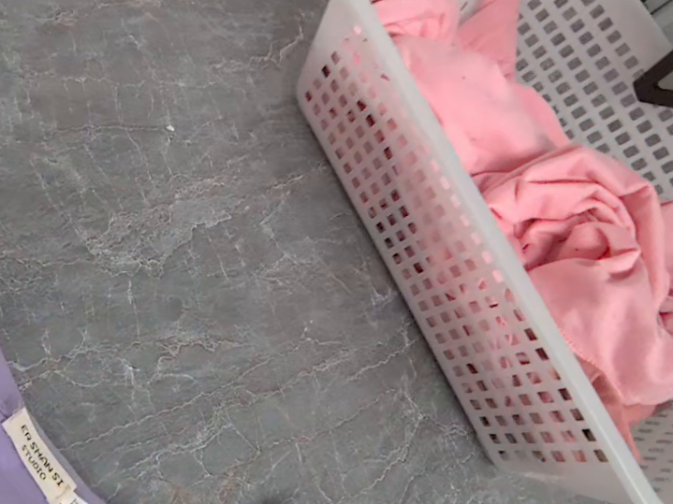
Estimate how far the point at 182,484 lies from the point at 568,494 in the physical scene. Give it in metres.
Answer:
Roughly 0.281 metres
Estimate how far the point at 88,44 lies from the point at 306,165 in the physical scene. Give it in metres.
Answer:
Roughly 0.164 metres
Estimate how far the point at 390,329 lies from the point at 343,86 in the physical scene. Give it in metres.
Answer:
Roughly 0.148 metres
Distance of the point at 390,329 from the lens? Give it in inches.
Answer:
Roughly 17.2 inches
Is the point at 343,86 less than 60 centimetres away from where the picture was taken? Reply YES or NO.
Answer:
YES
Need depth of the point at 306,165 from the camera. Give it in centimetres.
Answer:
Roughly 44.5 centimetres
